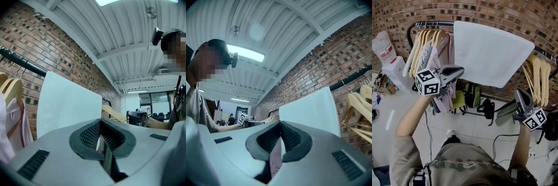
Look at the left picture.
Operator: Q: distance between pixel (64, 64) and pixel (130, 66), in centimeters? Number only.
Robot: 203.7
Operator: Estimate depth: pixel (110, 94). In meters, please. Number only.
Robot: 1.920
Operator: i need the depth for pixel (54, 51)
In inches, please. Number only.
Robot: 19.9
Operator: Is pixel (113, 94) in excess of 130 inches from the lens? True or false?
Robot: false
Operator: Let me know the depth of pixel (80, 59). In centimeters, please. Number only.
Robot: 86.1
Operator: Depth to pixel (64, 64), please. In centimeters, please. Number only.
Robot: 63.2
